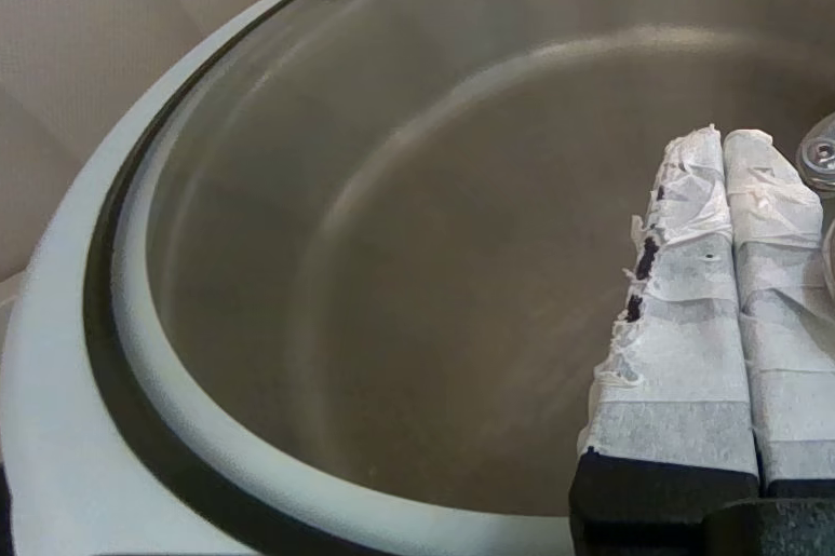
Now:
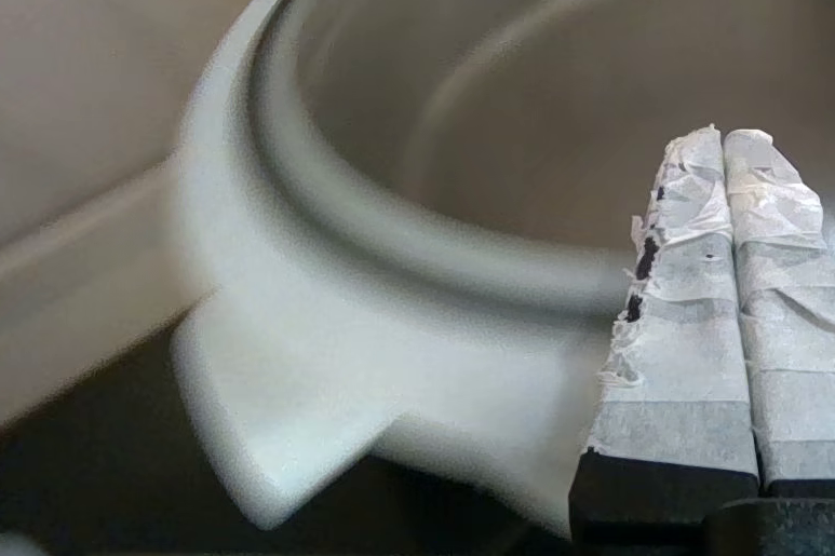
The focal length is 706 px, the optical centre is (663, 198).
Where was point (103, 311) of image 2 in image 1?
out of view
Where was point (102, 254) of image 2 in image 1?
out of view
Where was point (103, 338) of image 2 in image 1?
out of view
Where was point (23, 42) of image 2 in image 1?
out of view
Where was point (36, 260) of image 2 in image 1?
out of view
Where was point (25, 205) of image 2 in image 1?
out of view
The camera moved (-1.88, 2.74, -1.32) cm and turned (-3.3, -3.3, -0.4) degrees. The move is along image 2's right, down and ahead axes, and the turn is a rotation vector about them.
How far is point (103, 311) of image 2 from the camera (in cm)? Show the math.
In image 1: out of view, so can't triangulate
Depth by eye: about 33.4 cm
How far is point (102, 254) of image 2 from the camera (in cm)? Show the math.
In image 1: out of view, so can't triangulate
Depth by eye: about 34.5 cm
